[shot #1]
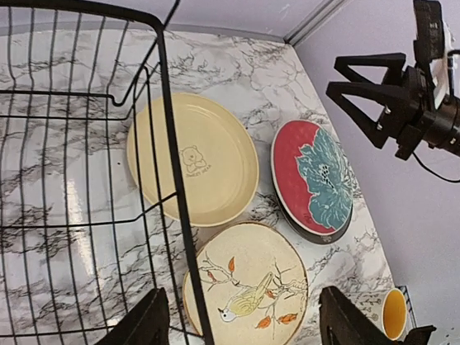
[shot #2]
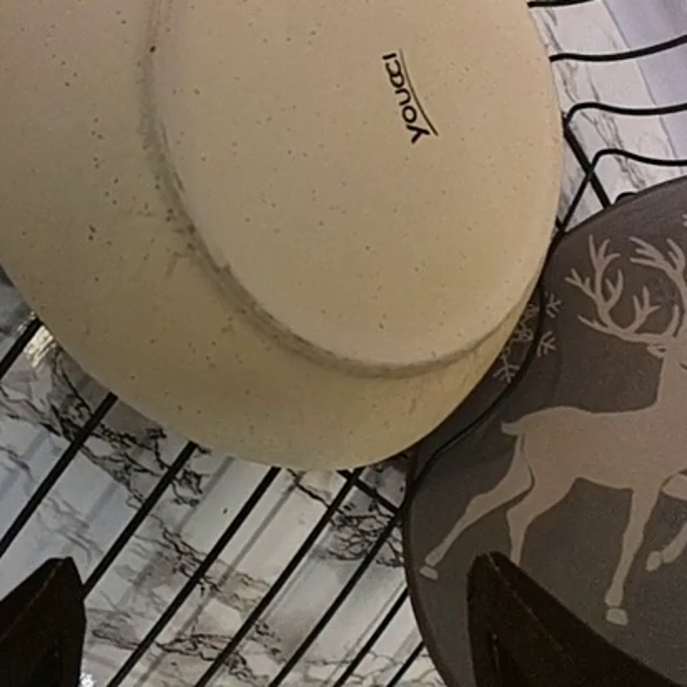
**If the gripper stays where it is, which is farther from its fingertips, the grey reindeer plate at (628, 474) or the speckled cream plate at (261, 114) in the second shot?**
The grey reindeer plate

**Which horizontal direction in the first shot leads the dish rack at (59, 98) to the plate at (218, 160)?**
Right

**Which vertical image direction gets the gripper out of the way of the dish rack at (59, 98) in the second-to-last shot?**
Down

